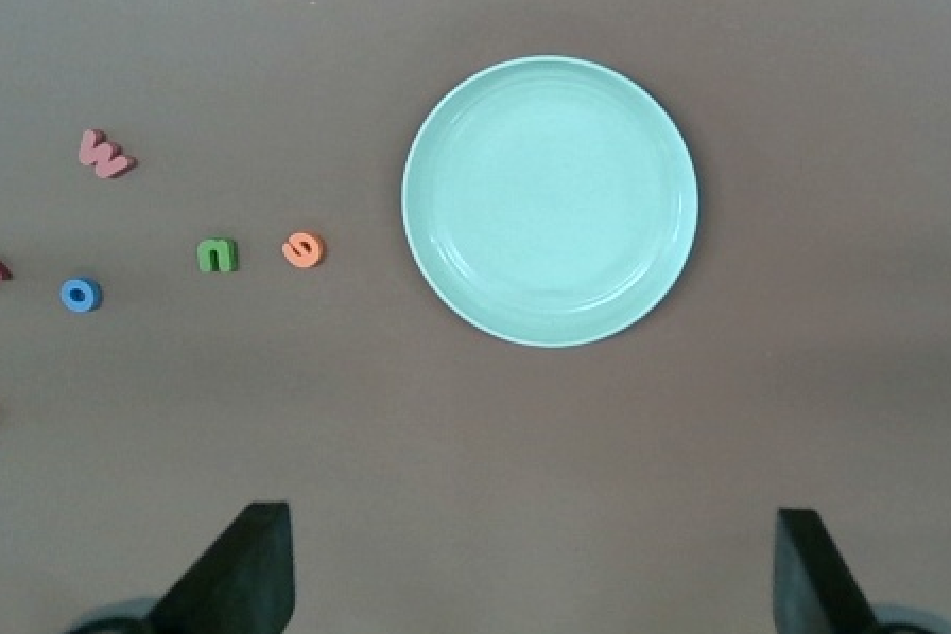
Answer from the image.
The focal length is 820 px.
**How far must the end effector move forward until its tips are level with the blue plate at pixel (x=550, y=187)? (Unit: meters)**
~0.412 metres

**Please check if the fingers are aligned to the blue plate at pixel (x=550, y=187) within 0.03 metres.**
no

